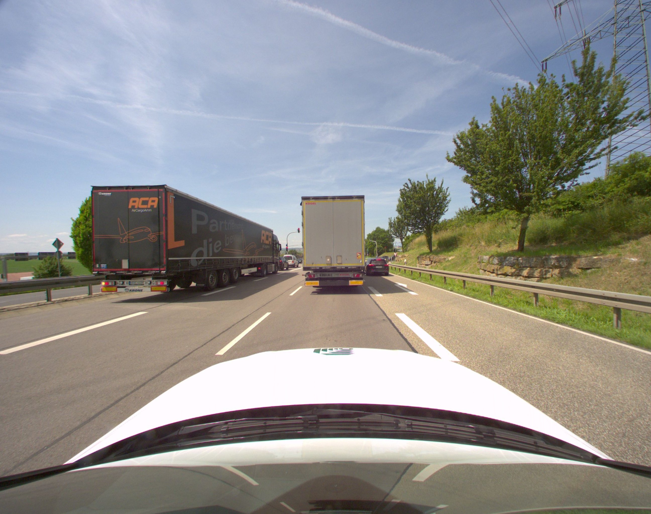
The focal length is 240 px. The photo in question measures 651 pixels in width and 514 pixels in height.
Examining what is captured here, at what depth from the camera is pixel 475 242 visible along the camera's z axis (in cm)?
1903

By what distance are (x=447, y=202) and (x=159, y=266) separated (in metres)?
21.5

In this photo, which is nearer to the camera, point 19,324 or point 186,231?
point 19,324

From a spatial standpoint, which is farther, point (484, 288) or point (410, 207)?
point (410, 207)

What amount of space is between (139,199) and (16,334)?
4756 millimetres

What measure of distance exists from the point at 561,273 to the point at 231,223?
14.8 meters

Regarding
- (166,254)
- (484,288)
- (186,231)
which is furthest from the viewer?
(484,288)

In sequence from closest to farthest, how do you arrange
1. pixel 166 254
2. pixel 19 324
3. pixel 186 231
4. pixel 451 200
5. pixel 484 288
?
pixel 19 324, pixel 166 254, pixel 186 231, pixel 484 288, pixel 451 200

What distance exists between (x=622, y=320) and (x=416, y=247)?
2694cm

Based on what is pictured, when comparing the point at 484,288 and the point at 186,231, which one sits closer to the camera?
the point at 186,231

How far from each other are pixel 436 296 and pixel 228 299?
25.7 feet

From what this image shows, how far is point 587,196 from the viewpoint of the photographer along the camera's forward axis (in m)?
13.1

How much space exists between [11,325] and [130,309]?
2.21m

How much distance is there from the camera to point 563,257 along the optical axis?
9145 millimetres

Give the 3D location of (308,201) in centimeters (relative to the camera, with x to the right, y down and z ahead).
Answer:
(-86, -213, 982)

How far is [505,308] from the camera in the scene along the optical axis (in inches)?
279

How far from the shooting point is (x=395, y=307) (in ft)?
23.4

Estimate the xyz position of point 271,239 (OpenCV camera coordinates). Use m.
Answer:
(-5.09, -1.42, 21.31)

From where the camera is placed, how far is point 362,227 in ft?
32.0

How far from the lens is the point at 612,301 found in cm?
500

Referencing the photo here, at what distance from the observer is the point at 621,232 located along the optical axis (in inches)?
362

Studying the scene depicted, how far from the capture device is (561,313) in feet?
18.5

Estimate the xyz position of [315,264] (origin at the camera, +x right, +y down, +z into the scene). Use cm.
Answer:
(-60, 37, 980)
